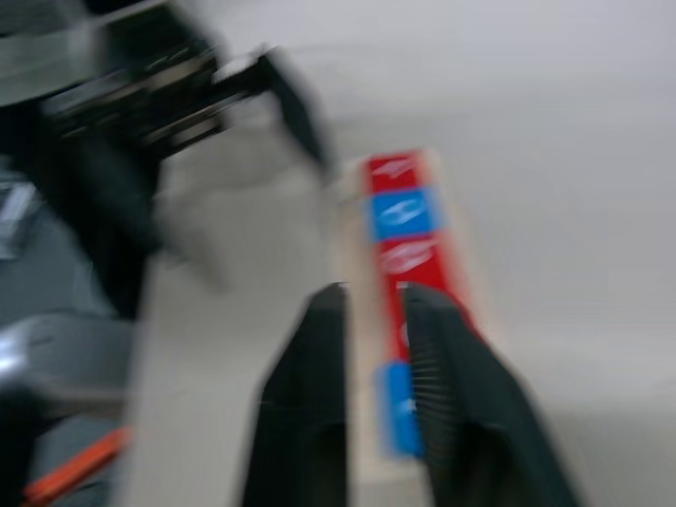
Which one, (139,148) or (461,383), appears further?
(139,148)

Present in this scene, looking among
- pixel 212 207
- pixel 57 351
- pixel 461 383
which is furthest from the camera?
pixel 57 351

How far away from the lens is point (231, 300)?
0.633 ft

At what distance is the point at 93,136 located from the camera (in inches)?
6.98

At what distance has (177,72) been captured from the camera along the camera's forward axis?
7.25 inches

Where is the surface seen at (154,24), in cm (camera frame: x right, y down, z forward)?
(-7.8, -9.9, 17.8)

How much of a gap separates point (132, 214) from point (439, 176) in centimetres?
14.9

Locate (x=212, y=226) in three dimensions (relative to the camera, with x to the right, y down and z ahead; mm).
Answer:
(-66, -15, 226)

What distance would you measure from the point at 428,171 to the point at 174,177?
154 millimetres

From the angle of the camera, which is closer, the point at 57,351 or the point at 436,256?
the point at 436,256

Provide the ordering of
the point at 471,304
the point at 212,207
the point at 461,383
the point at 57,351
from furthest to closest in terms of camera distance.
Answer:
1. the point at 57,351
2. the point at 212,207
3. the point at 471,304
4. the point at 461,383

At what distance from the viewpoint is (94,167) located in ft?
0.57

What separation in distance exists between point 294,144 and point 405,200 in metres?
0.06

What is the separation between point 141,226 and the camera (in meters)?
0.17

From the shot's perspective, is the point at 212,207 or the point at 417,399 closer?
the point at 417,399

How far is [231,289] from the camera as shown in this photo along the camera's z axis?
19.7 centimetres

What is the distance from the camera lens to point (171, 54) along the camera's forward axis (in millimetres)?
178

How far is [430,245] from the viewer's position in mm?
184

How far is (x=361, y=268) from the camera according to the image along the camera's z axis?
189 mm

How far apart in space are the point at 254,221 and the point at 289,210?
0.02m

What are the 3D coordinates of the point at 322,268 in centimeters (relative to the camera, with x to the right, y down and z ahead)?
(-0.5, 0.7, 19.6)

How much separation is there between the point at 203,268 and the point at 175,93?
8.4 centimetres

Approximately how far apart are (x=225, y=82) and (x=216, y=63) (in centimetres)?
1.4
